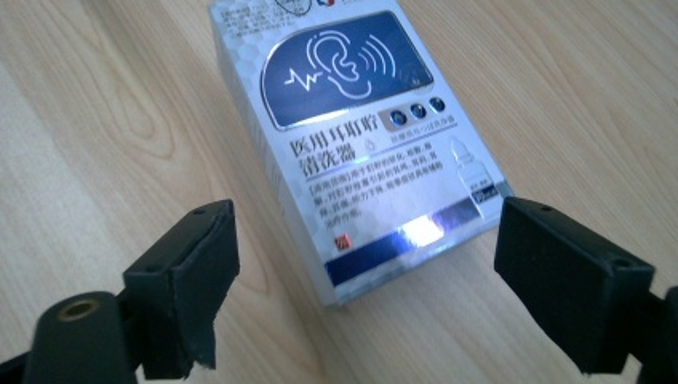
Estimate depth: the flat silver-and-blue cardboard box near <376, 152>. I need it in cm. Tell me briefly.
Maybe 13.7 centimeters.
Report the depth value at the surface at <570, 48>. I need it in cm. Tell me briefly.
Somewhere near 23.3 centimeters.
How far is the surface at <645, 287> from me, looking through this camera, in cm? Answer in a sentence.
The surface at <645, 287> sits about 6.1 centimeters away.
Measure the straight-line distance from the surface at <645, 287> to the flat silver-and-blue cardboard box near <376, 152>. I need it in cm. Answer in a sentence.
They're about 9.2 centimeters apart.
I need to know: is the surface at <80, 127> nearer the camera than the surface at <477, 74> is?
Yes
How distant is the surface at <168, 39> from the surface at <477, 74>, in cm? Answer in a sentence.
It comes to 17.5 centimeters.
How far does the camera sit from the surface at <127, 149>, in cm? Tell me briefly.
Roughly 15.6 centimeters from the viewpoint.
